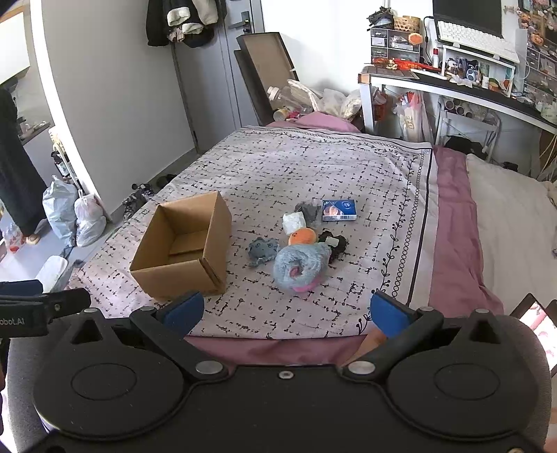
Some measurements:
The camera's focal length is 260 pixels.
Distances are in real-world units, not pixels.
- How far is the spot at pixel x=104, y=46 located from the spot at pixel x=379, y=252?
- 67.5 in
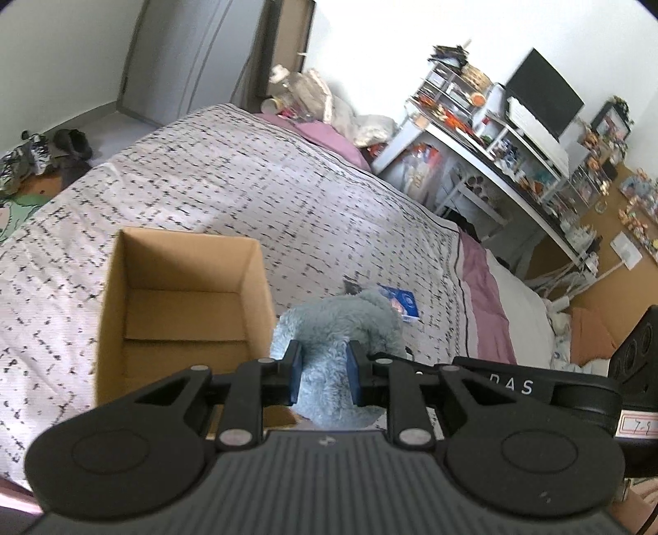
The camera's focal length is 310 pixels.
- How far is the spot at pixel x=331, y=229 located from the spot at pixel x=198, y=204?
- 9.2 in
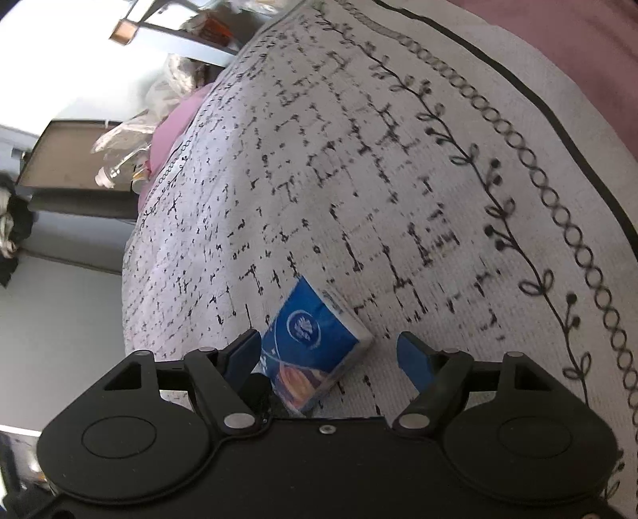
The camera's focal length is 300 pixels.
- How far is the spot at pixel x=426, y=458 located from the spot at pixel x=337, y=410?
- 4.9 in
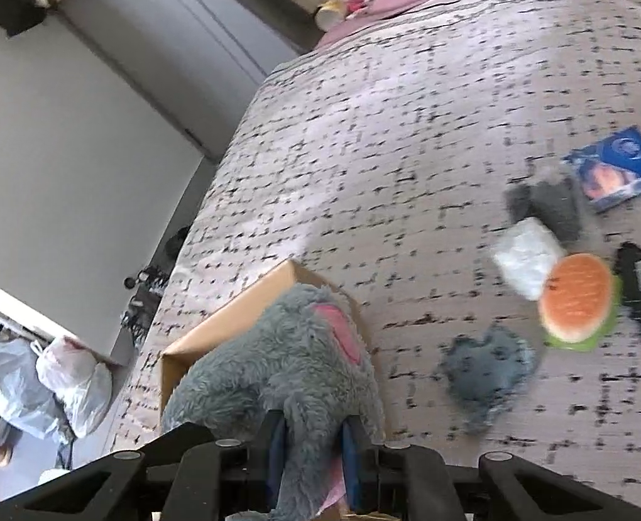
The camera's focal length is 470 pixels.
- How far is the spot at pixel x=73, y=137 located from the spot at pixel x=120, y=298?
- 22.9 in
